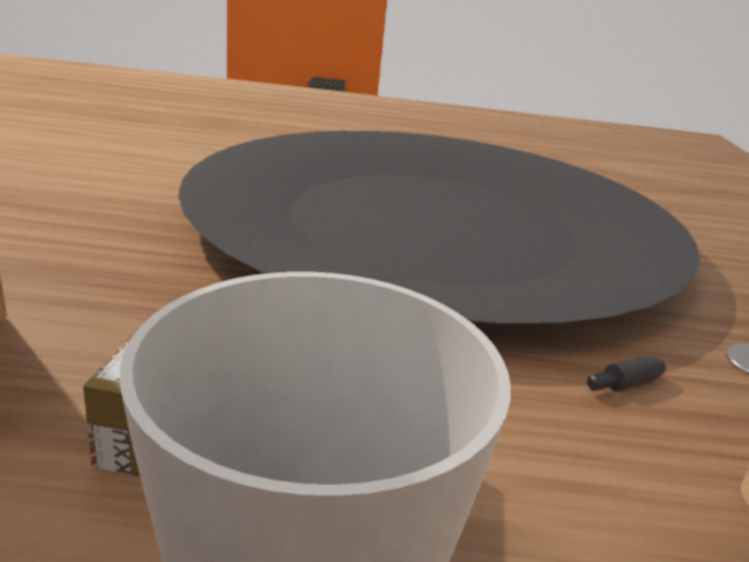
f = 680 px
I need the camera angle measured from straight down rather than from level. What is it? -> roughly 64°
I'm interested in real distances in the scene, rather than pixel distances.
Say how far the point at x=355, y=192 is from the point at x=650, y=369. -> roughly 202 millimeters
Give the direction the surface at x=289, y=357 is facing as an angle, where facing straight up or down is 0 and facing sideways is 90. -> roughly 83°
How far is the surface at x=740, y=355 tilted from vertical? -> roughly 90°
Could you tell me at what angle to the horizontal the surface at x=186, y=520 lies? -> roughly 83°
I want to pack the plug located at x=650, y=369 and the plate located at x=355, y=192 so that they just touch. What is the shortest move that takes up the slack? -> roughly 17 millimeters
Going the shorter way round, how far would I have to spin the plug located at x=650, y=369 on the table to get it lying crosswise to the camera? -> roughly 27°
